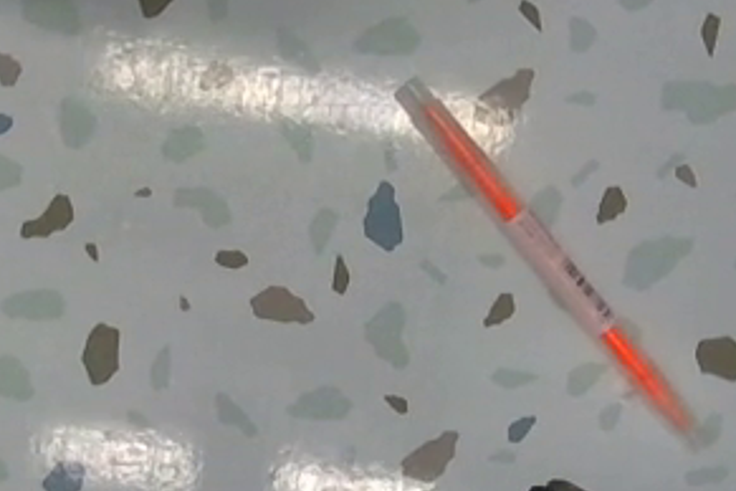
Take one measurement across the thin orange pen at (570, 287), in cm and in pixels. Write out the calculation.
Actual size ~ 15.3 cm
Endpoints: (405, 84), (692, 438)
Size in pixels = sqrt((692 - 405)**2 + (438 - 84)**2) = 456 px
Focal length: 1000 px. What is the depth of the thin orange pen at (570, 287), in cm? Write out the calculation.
Distance = focal length * actual size / size in pixels = 1000 * 15.3 / 456 = 33.6 cm
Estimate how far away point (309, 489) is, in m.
0.341
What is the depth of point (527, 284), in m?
0.328
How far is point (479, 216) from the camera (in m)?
0.324
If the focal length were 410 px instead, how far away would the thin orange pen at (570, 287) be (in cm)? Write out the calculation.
Distance = focal length * actual size / size in pixels = 410 * 15.3 / 456 = 13.8 cm
